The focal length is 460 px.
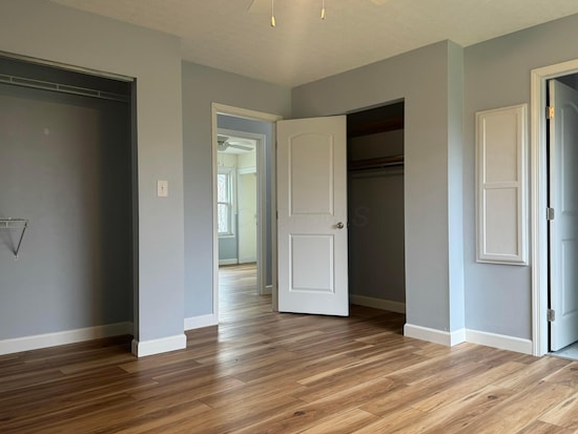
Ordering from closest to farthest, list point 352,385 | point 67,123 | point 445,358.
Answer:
1. point 352,385
2. point 445,358
3. point 67,123

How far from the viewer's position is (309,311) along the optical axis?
15.5 ft

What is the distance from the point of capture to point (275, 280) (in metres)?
4.96

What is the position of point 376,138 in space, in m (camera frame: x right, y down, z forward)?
(1.00, -0.89, 5.16)

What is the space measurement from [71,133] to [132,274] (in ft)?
4.18

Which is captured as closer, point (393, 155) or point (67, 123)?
point (67, 123)

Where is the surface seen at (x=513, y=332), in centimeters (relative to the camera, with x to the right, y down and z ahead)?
(171, 88, 345)

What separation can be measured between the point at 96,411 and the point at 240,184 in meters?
8.37

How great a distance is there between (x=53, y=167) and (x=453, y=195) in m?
3.24

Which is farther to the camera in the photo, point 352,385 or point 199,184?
point 199,184

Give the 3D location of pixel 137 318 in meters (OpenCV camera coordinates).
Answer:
(-1.12, 0.75, 3.41)

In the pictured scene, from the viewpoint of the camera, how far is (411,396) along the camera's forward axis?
256 cm

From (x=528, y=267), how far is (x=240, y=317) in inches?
107

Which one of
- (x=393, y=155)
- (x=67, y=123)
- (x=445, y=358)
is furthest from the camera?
(x=393, y=155)

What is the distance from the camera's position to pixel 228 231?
10315mm

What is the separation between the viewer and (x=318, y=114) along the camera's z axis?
187 inches

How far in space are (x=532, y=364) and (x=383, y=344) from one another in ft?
3.50

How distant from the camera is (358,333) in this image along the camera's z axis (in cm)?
399

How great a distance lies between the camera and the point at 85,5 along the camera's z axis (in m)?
3.08

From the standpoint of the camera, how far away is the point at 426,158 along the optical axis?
147 inches

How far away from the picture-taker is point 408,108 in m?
3.88

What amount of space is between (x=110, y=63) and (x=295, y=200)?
222cm
